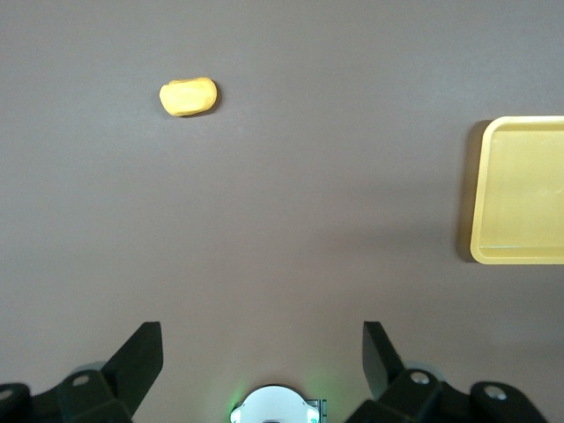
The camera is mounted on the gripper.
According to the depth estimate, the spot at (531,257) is 0.62 meters from the camera.
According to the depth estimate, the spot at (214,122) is 0.61 meters from the camera.
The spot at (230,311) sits 0.67 meters from the camera.
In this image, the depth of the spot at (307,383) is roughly 0.70 meters.
